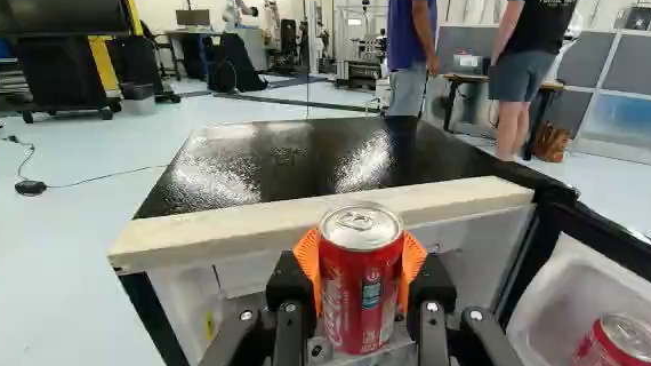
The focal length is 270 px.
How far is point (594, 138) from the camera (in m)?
2.95
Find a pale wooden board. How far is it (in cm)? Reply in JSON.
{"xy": [176, 240], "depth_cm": 22.6}
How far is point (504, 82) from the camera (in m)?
1.97
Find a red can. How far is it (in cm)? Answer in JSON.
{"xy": [374, 270], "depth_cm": 15.8}
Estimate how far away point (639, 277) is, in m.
0.26
